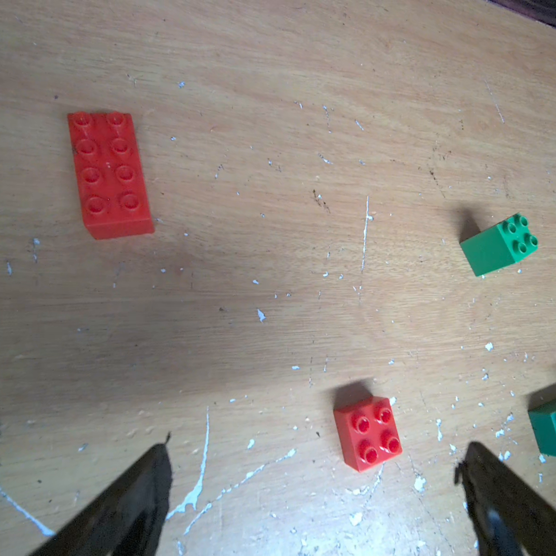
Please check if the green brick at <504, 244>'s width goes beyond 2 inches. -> No
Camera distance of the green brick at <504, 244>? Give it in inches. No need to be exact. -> I'd estimate 10 inches.
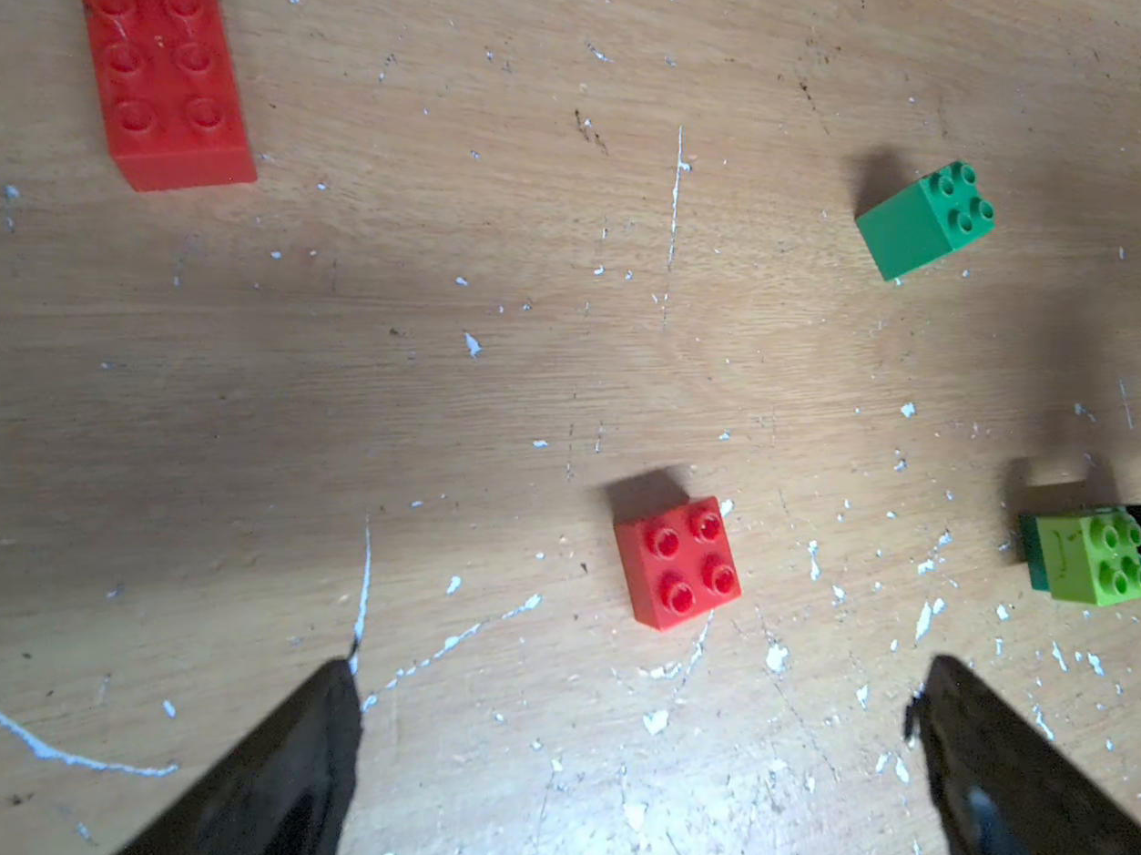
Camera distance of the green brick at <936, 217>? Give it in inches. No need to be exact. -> I'd estimate 10 inches.
